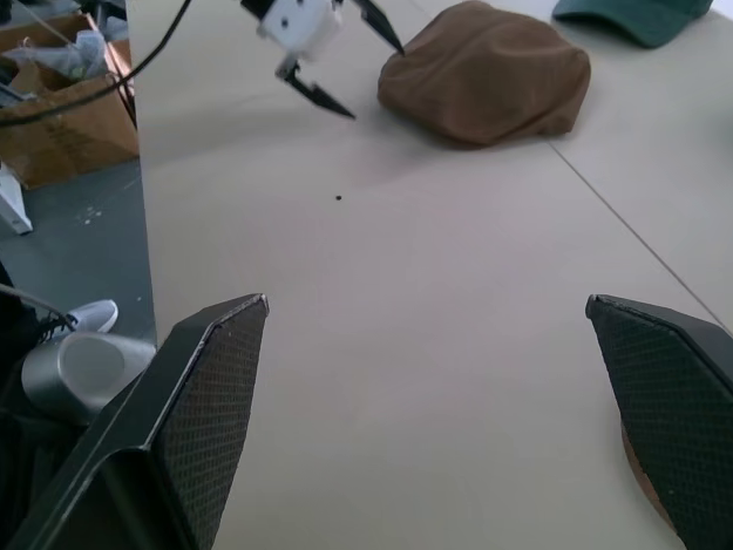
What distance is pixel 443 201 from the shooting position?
0.39 metres

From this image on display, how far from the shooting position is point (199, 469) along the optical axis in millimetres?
66

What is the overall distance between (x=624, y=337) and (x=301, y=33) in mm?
328

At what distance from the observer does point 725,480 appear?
0.06m

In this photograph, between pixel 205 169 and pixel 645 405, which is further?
pixel 205 169

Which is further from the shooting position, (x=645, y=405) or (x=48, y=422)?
(x=48, y=422)

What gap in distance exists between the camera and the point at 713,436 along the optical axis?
6.5cm

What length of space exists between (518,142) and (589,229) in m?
0.12

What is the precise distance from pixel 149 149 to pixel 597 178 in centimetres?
41.8

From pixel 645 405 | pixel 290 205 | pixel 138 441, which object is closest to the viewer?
pixel 138 441

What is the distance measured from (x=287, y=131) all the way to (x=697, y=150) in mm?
389

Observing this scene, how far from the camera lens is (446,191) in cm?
39.9

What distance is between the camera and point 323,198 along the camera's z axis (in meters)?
0.40

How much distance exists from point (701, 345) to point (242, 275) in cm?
31.7

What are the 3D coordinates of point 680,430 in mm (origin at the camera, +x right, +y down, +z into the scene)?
(49, 24, 72)

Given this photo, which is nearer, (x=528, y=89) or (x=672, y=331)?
(x=672, y=331)

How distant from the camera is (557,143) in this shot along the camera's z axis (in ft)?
1.44

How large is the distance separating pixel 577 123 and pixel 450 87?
5.29 inches

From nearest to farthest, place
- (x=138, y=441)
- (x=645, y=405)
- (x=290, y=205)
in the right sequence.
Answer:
(x=138, y=441) → (x=645, y=405) → (x=290, y=205)

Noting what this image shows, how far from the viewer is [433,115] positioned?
440mm

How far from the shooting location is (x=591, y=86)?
49.6cm

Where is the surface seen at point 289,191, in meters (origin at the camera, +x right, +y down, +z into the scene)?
(-0.067, -0.072, 0.401)

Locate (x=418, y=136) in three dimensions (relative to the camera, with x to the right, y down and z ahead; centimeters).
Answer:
(4.9, -13.3, 44.3)
